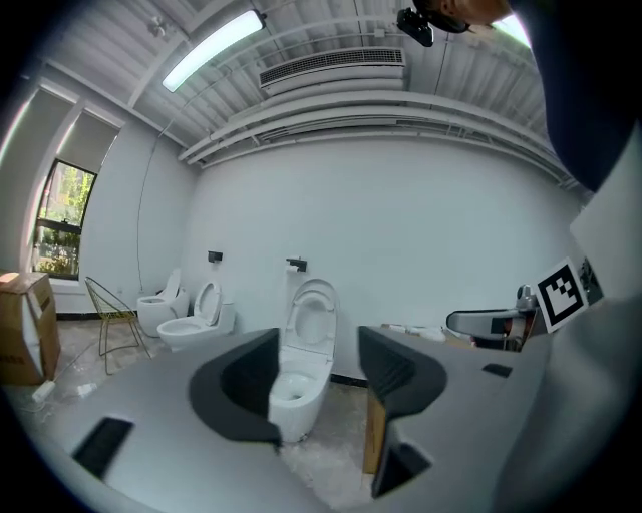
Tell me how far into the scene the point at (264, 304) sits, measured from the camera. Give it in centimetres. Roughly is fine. I'd say 146cm.
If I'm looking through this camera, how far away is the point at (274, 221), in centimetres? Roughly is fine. It's 153cm away.
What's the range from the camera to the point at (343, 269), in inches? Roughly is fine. The point at (343, 269) sits about 51in away.
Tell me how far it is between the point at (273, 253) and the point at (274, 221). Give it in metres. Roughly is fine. About 0.34m apart.
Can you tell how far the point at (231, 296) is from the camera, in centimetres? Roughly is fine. Close to 159cm.
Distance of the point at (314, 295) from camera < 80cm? No.
